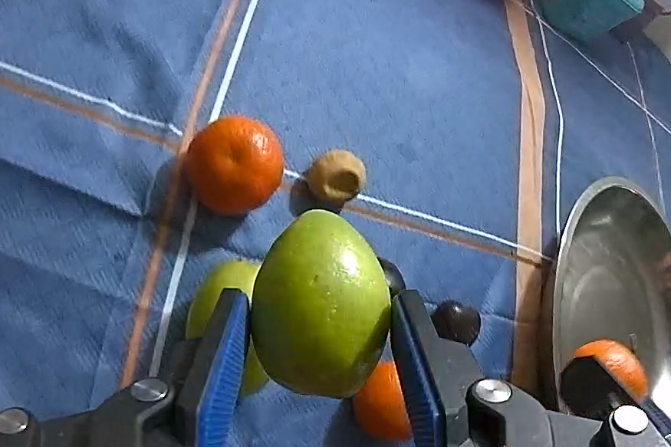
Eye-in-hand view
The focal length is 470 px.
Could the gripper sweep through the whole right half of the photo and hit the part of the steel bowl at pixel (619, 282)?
Yes
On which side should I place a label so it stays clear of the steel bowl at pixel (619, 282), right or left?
Left
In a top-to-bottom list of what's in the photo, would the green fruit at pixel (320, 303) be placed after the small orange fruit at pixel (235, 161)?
Yes
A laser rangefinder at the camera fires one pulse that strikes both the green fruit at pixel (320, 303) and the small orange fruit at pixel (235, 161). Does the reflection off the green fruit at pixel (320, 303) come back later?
No
